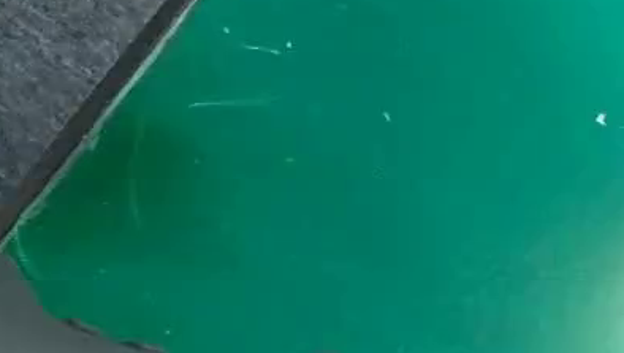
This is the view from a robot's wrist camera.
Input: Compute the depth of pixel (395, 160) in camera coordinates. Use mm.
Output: 214
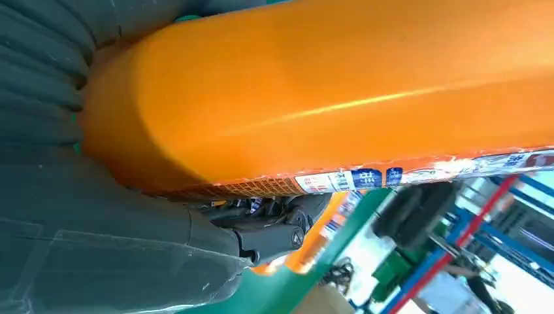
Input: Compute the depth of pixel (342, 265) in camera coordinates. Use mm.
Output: 846
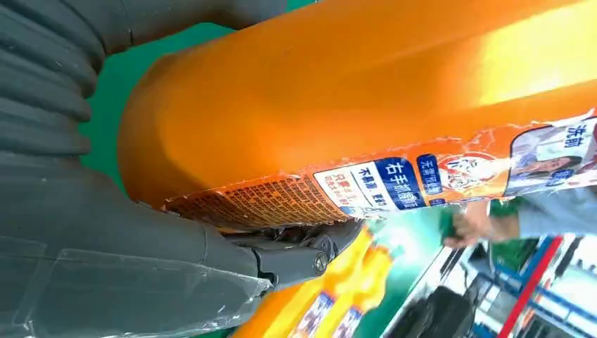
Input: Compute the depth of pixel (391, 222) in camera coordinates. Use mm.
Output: 556
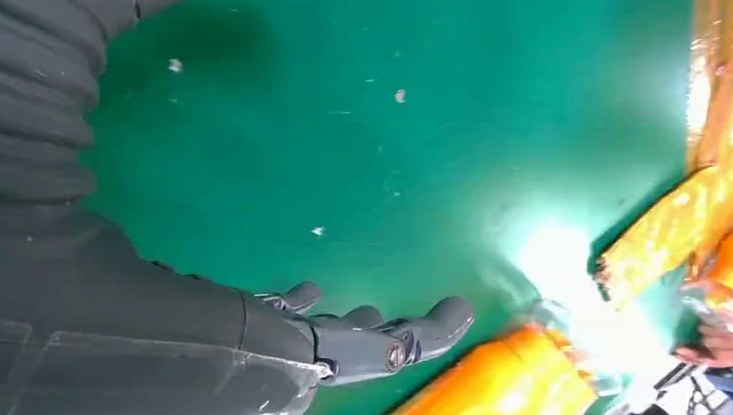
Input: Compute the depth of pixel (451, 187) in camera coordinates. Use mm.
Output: 237
